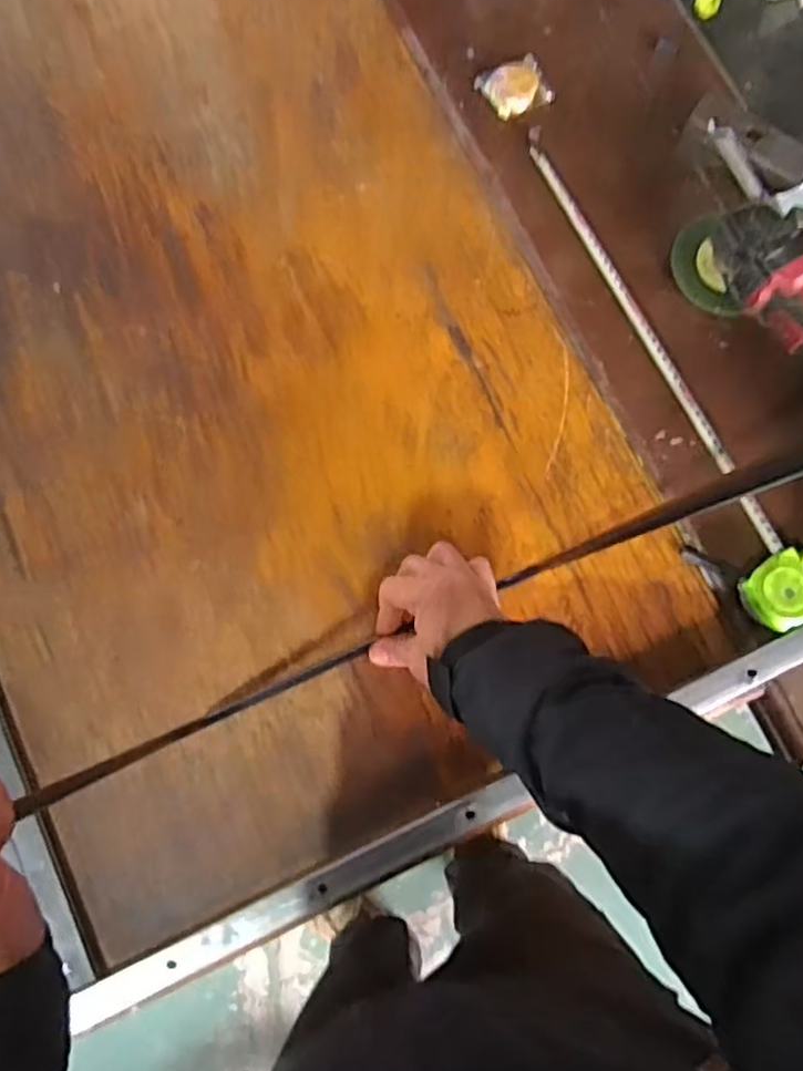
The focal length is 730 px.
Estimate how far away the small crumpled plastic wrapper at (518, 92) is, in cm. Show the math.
Edges: (482, 97), (542, 70)
True size ≈ 6.6 cm
Size in the image = √((542 − 482)² + (97 − 70)²) = 66 px
Depth = focal length × true size ÷ size in the image = 730 × 6.6 ÷ 66 = 73.0 cm
